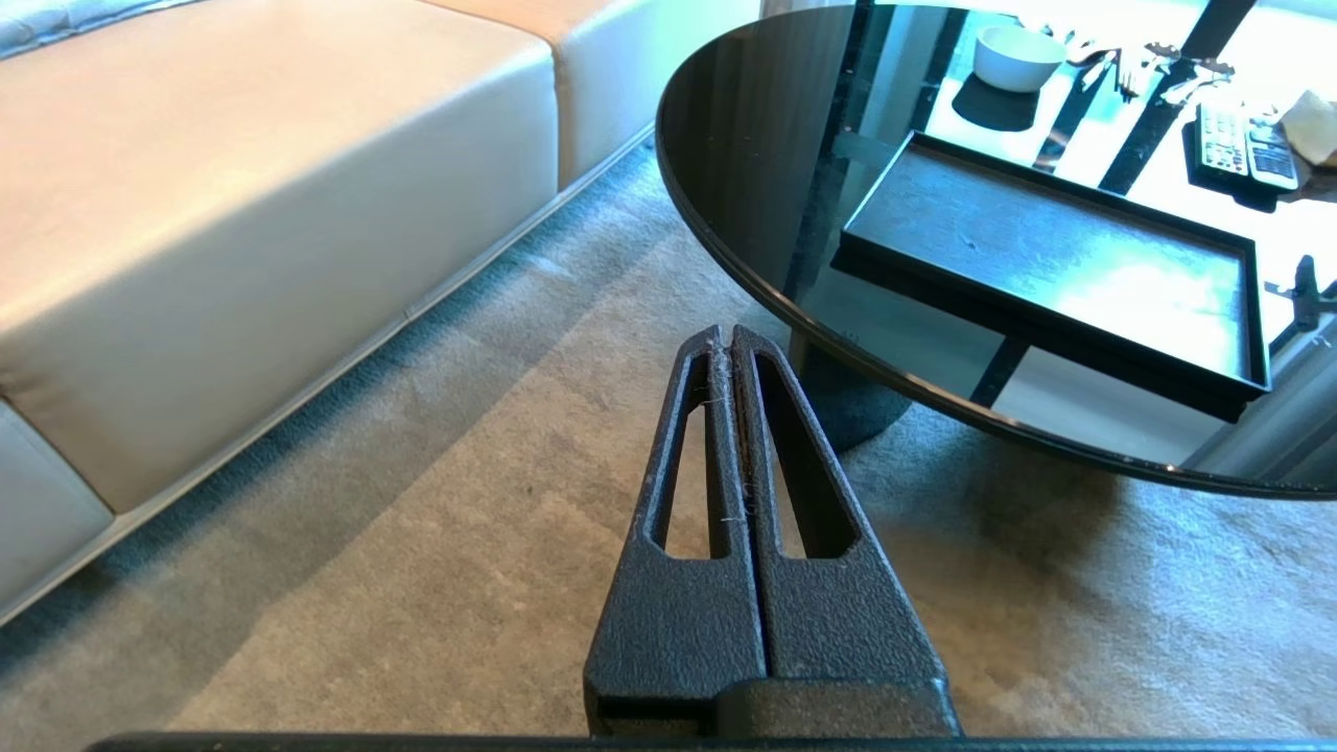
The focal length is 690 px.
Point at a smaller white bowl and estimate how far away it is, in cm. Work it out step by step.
Pixel: (1018, 55)
Edges: (976, 49), (1054, 70)
Size in pixels = √((1054 − 976)² + (70 − 49)²) = 81 px
True size ≈ 10.4 cm
Distance = focal length × true size ÷ size in pixels = 690 × 10.4 ÷ 81 = 88.6 cm
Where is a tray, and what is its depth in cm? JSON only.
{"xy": [1098, 278], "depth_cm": 62.6}
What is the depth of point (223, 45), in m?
0.857
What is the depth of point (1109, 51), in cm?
103.9
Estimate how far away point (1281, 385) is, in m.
0.551
